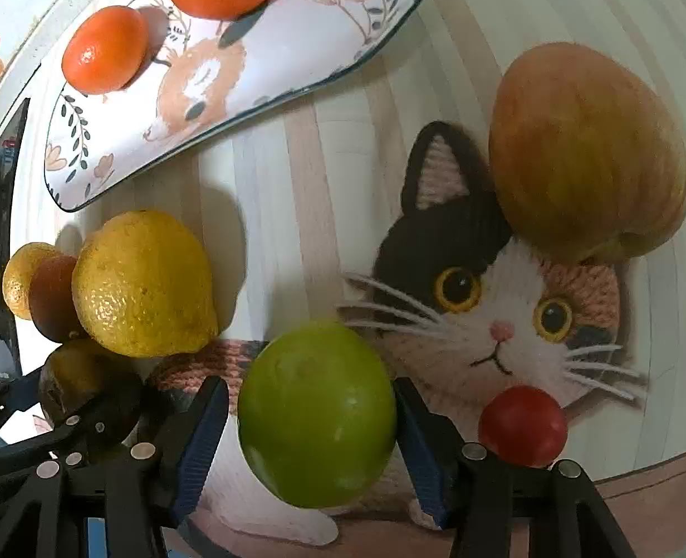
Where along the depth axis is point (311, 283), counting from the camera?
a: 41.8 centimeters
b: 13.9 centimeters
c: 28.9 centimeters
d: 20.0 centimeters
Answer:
b: 13.9 centimeters
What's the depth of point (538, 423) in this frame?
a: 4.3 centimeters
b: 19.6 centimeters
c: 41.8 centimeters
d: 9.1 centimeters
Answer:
d: 9.1 centimeters
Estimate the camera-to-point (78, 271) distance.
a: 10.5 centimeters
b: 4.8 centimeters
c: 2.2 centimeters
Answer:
a: 10.5 centimeters
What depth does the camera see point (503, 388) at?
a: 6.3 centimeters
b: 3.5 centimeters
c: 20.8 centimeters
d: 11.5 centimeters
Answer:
d: 11.5 centimeters
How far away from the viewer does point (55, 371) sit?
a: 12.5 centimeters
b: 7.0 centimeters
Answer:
a: 12.5 centimeters
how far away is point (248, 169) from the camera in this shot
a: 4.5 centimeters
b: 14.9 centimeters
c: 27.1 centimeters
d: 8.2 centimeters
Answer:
b: 14.9 centimeters
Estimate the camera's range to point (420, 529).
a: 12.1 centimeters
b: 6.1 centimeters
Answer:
a: 12.1 centimeters
